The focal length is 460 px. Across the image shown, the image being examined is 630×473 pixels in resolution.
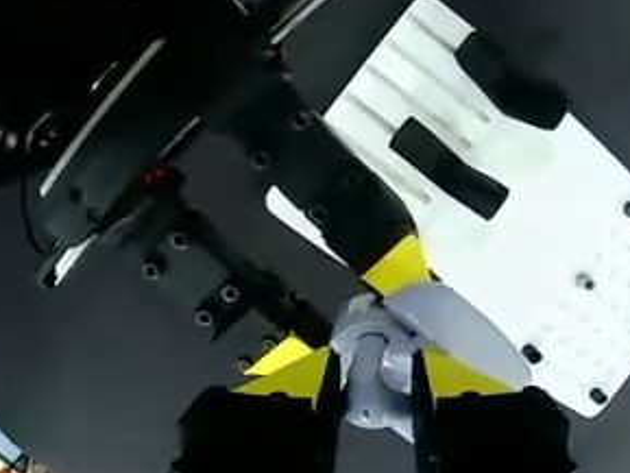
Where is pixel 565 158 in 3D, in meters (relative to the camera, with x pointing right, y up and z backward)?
(0.155, 0.047, -0.254)

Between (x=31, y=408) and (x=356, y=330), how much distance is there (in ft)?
1.101

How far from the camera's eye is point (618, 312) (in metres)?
0.276

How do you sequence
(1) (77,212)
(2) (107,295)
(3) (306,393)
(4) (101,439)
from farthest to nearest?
(4) (101,439)
(2) (107,295)
(1) (77,212)
(3) (306,393)

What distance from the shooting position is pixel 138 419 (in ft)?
1.004

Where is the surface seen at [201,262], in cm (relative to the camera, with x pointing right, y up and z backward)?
(-3.1, -0.8, -12.5)

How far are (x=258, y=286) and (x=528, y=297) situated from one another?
209 millimetres

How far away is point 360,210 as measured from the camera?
11.4 cm

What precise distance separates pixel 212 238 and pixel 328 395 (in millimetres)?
60

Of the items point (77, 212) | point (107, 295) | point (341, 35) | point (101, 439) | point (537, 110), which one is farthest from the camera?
point (101, 439)

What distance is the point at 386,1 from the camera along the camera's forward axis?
24.5 cm

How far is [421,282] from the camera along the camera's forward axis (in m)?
0.112

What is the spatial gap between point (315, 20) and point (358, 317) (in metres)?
0.194

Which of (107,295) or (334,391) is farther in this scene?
(107,295)

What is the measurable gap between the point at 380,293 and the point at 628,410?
0.330 meters

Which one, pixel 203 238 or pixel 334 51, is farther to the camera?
pixel 334 51

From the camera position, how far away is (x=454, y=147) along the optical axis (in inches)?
10.01

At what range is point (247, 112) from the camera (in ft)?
0.353

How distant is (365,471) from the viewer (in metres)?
0.313

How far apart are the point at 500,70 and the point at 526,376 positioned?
175mm

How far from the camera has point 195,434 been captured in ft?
0.235

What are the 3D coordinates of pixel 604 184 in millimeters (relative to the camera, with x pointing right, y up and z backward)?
(187, 31, -257)

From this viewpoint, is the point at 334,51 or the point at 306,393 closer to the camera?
the point at 306,393
